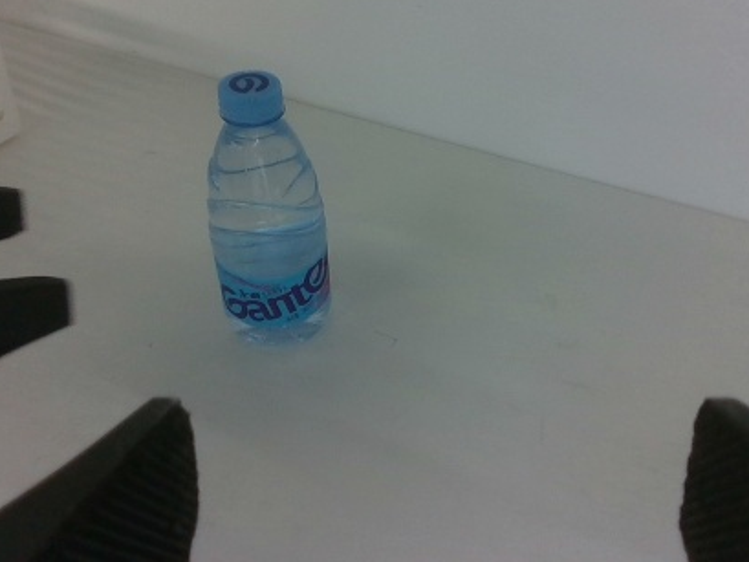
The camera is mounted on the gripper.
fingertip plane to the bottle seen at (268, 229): 313 millimeters
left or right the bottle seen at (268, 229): left
